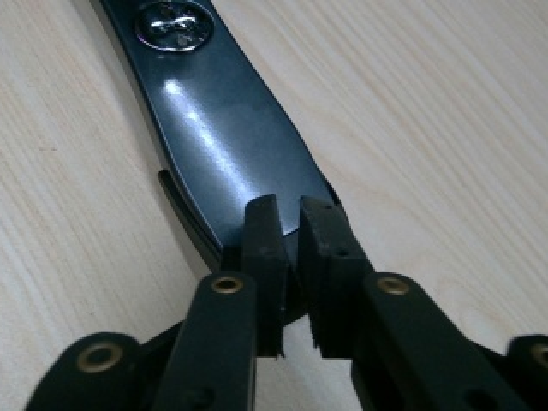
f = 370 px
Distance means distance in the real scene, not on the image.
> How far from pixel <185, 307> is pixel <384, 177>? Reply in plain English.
Straight line: 0.095 meters.
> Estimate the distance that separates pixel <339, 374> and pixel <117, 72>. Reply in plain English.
0.133 meters
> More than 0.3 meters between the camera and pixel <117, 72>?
no
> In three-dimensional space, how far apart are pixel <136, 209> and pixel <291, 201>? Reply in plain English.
That's roughly 0.053 meters.
